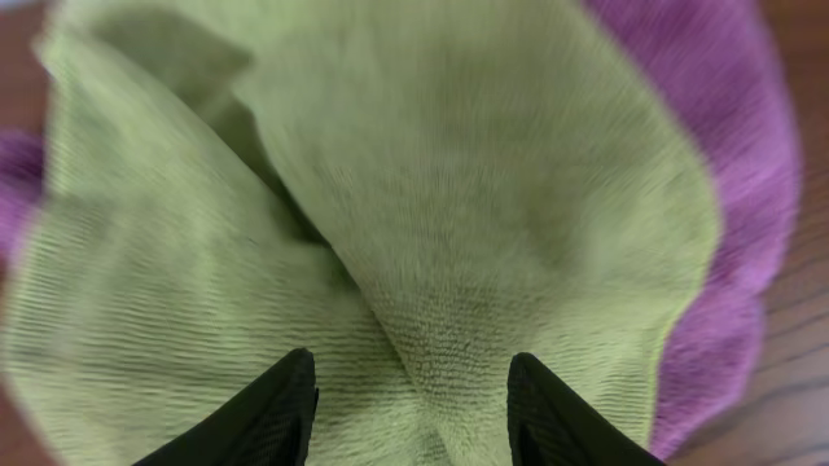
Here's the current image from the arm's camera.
- gripper advance needed to reach the purple cloth at (697, 44): 4 inches
- fingertip-to-purple cloth at (697, 44) lateral offset: right by 4 inches
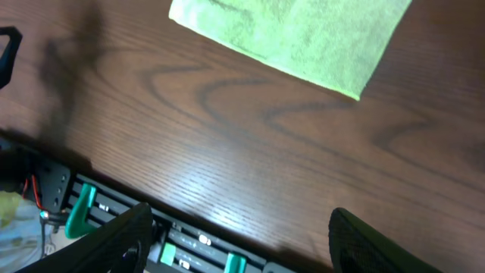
- gripper advance needed to reach the green cloth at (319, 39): 10 inches
- fingertip-to-green cloth lateral offset: right by 4 inches
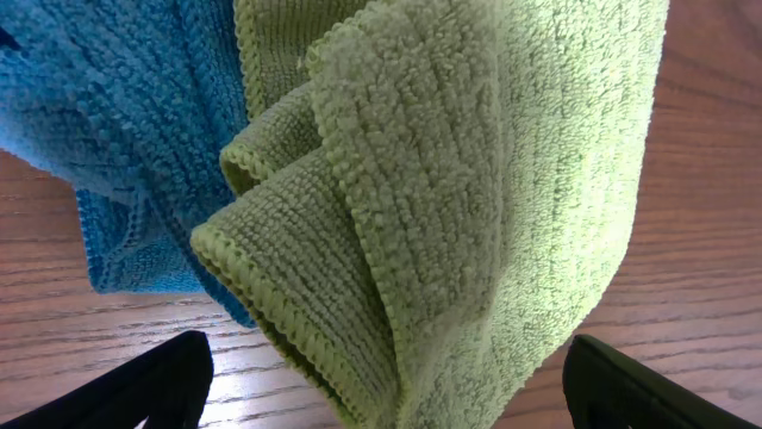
- fingertip-to-blue cloth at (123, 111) lateral offset: left by 2 inches
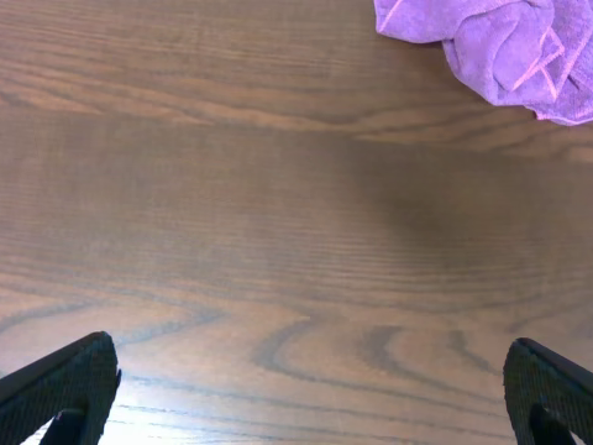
- fingertip-to-purple cloth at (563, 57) lateral offset: right by 10 inches
